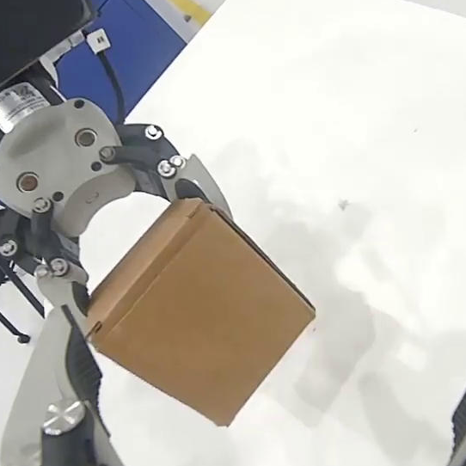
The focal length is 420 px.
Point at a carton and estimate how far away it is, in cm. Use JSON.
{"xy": [197, 315], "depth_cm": 19.1}
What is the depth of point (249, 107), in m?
0.486
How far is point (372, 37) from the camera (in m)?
0.406
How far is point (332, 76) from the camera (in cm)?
41.7
